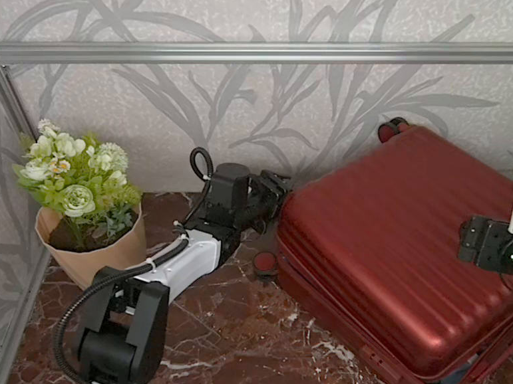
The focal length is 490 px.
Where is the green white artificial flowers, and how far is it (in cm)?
(86, 180), 86.6 cm
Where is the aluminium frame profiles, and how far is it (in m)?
(68, 52), 0.957 m
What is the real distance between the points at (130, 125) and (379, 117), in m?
0.57
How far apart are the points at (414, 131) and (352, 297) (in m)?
0.43
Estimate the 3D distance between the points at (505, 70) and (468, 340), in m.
0.60
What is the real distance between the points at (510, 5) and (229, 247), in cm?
69.7
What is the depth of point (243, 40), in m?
0.96
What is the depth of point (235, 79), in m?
1.03
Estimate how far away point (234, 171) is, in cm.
81.0
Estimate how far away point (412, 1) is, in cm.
90.7
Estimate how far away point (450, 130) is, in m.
1.14
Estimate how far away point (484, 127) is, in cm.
112.9
